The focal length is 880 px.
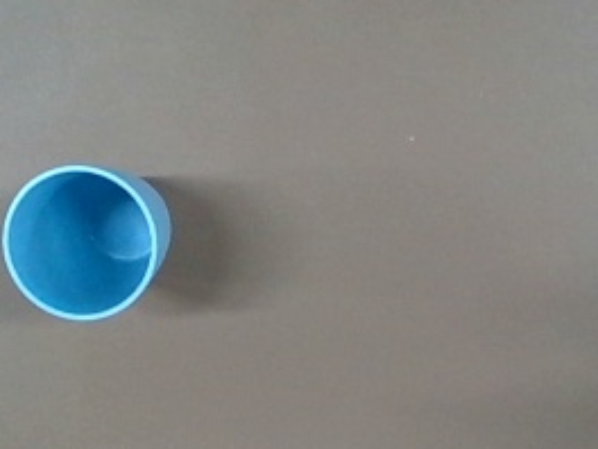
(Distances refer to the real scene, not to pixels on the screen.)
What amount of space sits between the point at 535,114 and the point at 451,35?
2.76 inches

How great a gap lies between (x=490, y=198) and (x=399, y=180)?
5.7cm

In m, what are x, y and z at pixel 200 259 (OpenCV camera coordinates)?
(-0.061, 0.022, 0.551)

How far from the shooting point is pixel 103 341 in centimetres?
55.9

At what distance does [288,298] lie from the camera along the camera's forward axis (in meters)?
0.55

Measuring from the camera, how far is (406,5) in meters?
0.53

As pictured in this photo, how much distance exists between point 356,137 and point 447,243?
87 millimetres

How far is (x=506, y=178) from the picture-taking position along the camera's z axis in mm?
539

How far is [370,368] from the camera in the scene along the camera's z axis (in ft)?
1.82

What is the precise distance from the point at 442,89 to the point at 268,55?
0.353ft

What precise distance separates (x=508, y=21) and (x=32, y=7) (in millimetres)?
287

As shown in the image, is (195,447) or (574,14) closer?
(574,14)

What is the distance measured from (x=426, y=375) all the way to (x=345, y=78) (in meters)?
0.19

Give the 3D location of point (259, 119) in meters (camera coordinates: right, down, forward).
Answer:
(-0.024, -0.064, 0.540)

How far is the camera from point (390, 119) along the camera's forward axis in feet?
1.76

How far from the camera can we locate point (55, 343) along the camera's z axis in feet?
1.84

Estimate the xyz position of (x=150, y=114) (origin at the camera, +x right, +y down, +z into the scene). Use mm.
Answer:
(-91, -67, 542)

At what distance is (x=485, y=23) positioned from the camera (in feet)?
1.74

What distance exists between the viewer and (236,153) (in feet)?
1.78
